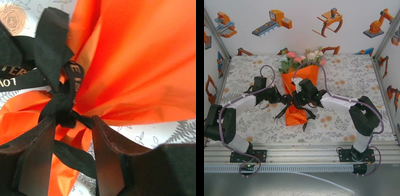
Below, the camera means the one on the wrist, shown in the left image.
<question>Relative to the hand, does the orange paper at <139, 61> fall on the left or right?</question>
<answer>right</answer>
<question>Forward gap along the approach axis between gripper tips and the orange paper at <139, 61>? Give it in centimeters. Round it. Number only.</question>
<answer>7</answer>
